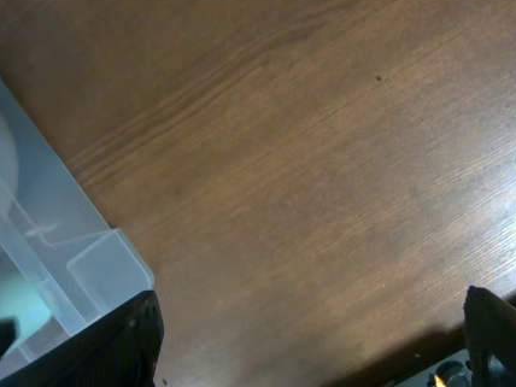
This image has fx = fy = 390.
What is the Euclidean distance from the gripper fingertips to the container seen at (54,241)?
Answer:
Estimated at 40.5 centimeters.
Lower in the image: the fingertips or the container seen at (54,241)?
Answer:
In the image, the fingertips appear lower than the container seen at (54,241).
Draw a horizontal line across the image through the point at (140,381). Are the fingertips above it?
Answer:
Yes.
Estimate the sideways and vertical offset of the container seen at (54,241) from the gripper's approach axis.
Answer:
It's 26.1 centimeters left and 16.6 centimeters down in the gripper's frame.
